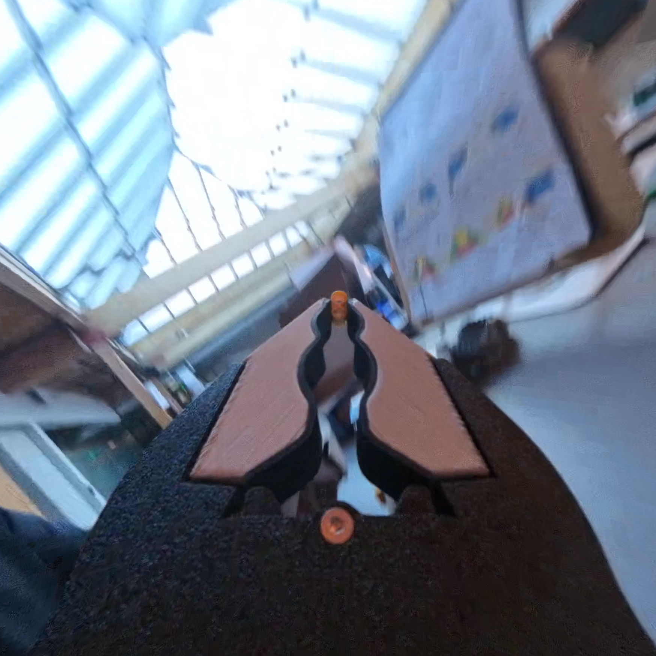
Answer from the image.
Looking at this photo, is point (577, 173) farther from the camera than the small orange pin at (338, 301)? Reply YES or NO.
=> YES
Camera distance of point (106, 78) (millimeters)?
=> 3740 mm
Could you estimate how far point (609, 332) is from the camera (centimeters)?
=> 28 cm
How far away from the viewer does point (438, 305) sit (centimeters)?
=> 48 cm
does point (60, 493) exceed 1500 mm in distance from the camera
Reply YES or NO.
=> YES
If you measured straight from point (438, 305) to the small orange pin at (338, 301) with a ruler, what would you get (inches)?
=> 15 in
